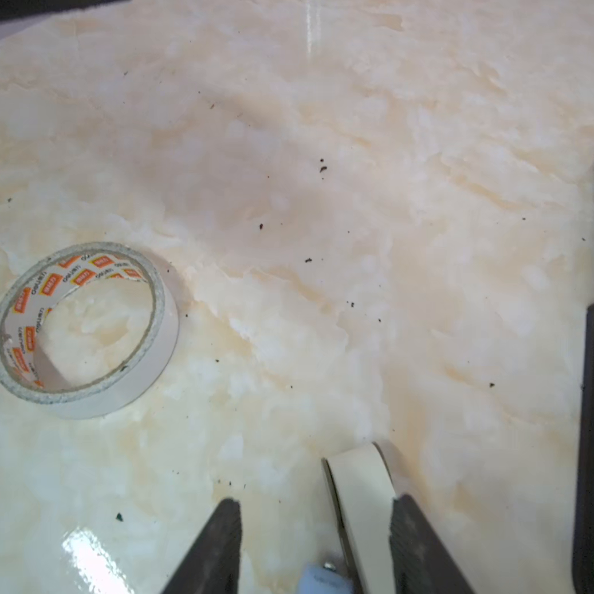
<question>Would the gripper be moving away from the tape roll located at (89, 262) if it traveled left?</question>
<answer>No</answer>
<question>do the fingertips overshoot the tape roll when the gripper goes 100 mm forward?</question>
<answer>No</answer>
